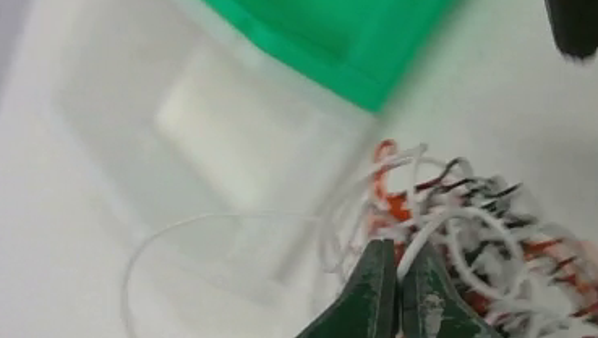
distant one of pixel (584, 202), pixel (428, 325): Pixel (584, 202)
pixel (175, 248)/pixel (368, 115) closer to camera: Pixel (368, 115)
camera depth of pixel (501, 13): 13.5 inches
real distance pixel (472, 143) to pixel (368, 115): 2.1 inches
pixel (357, 29) camera depth: 15.6 inches
pixel (472, 143) camera range: 13.5 inches
